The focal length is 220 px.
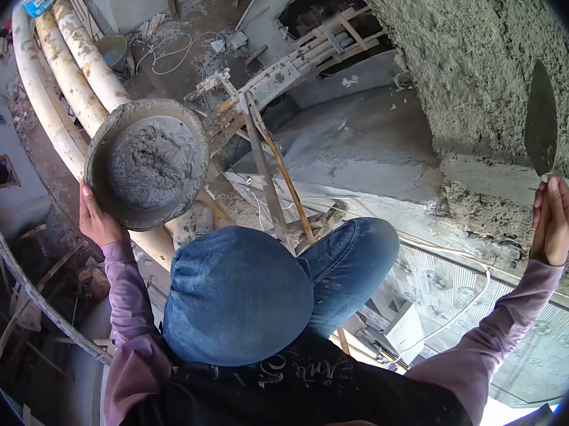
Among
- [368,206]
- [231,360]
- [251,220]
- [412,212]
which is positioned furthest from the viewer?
[251,220]

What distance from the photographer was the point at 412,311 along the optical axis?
120.5 cm

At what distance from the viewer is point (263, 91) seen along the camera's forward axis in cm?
146.2

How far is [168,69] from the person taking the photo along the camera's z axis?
2294 mm

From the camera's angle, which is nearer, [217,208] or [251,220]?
[217,208]

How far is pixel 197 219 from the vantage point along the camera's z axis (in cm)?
53.7

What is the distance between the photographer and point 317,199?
1199mm

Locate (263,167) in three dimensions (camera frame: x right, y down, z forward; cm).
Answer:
(-9.8, -21.5, 102.3)

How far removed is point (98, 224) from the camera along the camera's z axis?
0.869ft

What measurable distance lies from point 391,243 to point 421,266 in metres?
0.547

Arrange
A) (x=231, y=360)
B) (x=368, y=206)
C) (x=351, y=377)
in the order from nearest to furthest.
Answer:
1. (x=231, y=360)
2. (x=351, y=377)
3. (x=368, y=206)

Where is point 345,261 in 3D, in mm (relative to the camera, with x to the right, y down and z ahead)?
(124, 100, 429)

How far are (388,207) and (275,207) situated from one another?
46.5cm

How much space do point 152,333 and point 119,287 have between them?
103 millimetres

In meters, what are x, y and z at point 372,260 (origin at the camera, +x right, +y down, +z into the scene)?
(0.185, 0.100, 0.430)

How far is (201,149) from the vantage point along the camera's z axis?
410 mm

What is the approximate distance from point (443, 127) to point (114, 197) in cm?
68.7

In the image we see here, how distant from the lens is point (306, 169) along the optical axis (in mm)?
1311

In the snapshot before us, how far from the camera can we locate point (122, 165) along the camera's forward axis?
360 mm

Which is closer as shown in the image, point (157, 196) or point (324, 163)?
point (157, 196)

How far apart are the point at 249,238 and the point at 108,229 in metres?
0.269

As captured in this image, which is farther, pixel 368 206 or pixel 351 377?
pixel 368 206

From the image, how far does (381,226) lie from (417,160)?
514 mm
